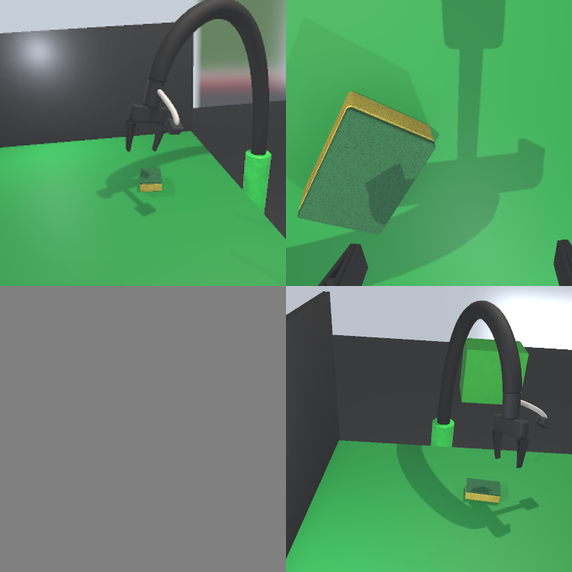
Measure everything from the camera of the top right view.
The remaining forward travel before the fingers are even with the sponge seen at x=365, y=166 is 95 mm.
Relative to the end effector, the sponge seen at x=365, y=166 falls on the left.
